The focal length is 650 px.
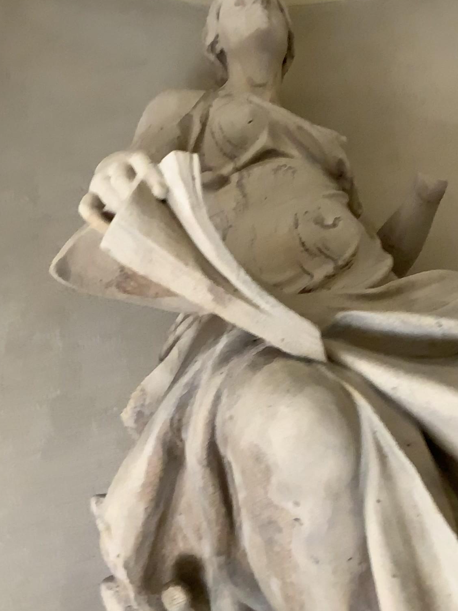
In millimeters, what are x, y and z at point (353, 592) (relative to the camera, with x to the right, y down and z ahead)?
(232, 536, 1207)

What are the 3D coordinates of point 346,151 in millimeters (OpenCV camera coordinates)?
(565, -738, 3102)

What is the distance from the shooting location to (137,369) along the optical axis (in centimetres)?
238

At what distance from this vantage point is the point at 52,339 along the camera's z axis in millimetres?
2280

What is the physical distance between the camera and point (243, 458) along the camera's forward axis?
45.6 inches

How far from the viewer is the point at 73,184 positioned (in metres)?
2.63

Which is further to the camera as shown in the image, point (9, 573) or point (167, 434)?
point (9, 573)

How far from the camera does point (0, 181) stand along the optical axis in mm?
2414

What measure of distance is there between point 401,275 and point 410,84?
1.59 metres

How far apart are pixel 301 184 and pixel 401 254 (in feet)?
1.46

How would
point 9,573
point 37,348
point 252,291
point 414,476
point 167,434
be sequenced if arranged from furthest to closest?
point 37,348 > point 9,573 > point 167,434 > point 252,291 > point 414,476

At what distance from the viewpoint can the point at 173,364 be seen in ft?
5.53

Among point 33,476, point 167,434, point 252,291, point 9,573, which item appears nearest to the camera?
point 252,291

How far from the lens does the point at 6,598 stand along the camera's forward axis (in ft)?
6.06

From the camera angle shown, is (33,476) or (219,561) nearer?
(219,561)

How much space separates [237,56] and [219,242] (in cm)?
151

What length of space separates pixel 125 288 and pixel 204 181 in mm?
799

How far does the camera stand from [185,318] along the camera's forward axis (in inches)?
67.5

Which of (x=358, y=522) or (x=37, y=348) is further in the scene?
(x=37, y=348)

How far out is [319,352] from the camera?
4.12ft

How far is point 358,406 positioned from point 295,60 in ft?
8.63

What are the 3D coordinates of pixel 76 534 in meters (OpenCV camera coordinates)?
(-0.47, 0.71, 2.02)

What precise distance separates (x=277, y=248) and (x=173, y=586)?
3.12 ft
